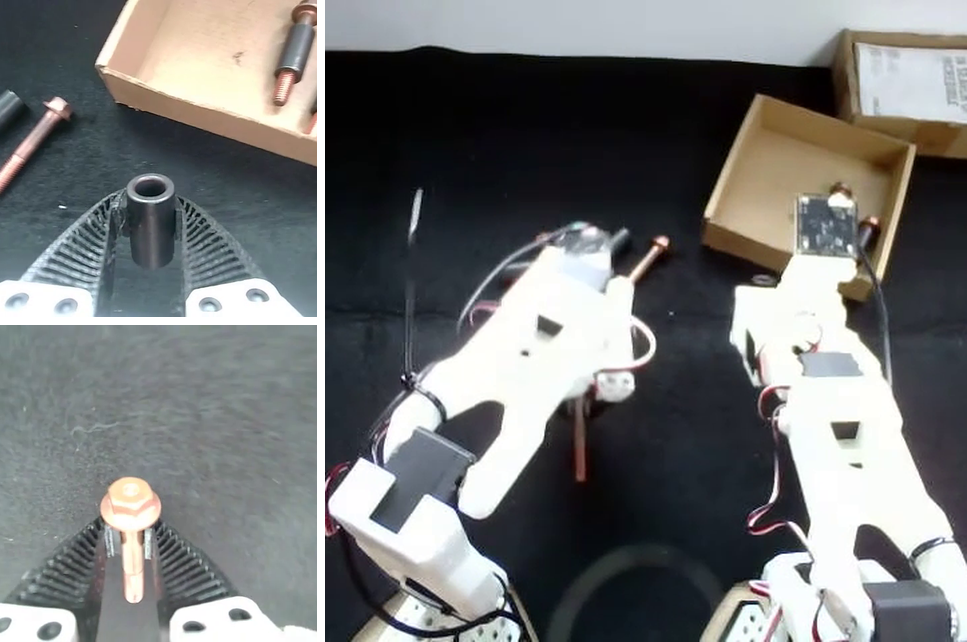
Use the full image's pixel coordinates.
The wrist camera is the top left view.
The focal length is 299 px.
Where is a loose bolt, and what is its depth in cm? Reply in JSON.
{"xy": [28, 149], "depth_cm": 18.9}
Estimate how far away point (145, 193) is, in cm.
12.2
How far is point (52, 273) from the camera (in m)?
0.087
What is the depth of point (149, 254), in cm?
12.0
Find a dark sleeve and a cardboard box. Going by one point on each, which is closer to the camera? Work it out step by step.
Dark sleeve: pixel (150, 221), depth ≈ 10.9 cm
Cardboard box: pixel (212, 114), depth ≈ 16.1 cm
Depths: 10.9 < 16.1
Answer: dark sleeve
